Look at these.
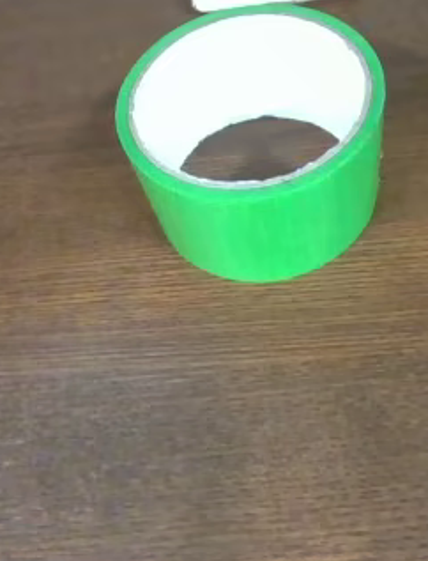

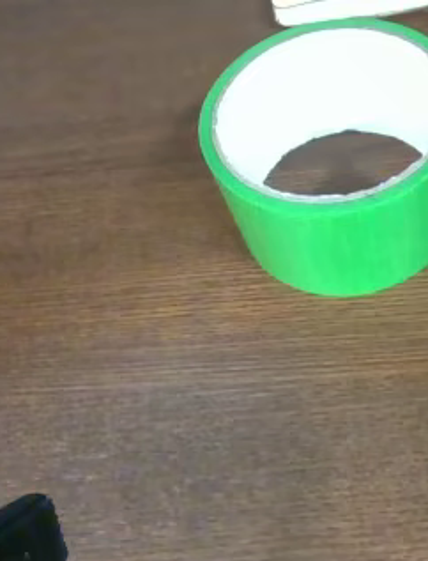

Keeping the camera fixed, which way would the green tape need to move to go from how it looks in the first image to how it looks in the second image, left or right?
Right.

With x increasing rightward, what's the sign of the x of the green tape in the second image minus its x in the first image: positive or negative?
Positive.

